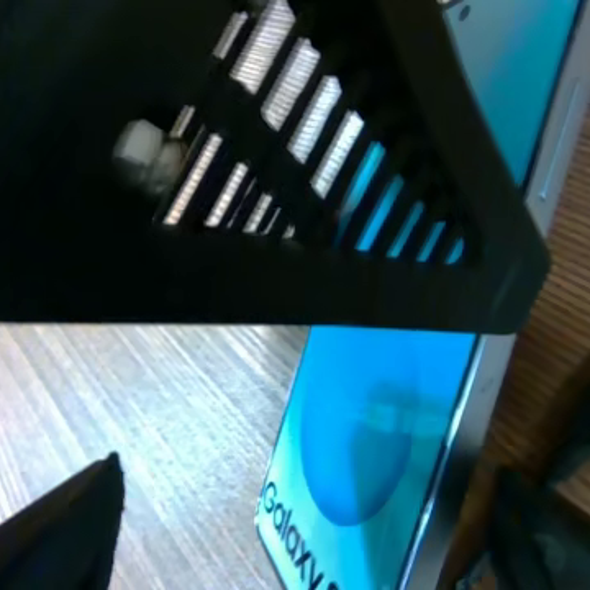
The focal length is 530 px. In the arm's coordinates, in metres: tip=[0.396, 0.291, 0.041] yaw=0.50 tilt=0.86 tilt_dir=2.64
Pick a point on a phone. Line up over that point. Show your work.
Phone: at (382, 382)
Where the gripper would land: (356, 481)
Error right in the picture ≈ 0.007 m
Error up in the picture ≈ 0.020 m
Picture right, in the arm's axes = (cos(yaw), sin(yaw)) = (cos(0.50), sin(0.50)) = (0.878, 0.479)
Picture up, in the arm's axes = (-sin(yaw), cos(yaw)) = (-0.479, 0.878)
Move = error right · picture right + error up · picture up = 0.007 · (0.878, 0.479) + 0.020 · (-0.479, 0.878) = (-0.003, 0.021) m
Goal = tip + move = (0.396, 0.291) + (-0.003, 0.021) = (0.393, 0.312) m
Distance to move = √((-0.003)² + 0.021²) = 0.021 m
Lined up to begin with (within 0.02 m)? 0.021 ≥ 0.02, so no
